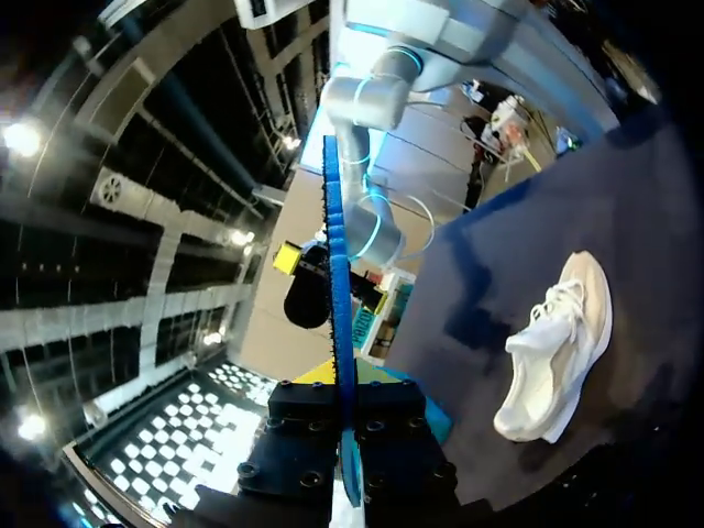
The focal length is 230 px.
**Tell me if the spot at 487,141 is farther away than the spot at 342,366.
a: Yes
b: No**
a

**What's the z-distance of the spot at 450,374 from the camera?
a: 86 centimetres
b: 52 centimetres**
b

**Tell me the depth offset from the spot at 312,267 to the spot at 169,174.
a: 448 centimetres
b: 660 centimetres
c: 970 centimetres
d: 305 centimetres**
d

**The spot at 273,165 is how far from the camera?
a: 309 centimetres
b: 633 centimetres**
b

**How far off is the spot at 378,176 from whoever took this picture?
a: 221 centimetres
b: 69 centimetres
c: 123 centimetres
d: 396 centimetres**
a

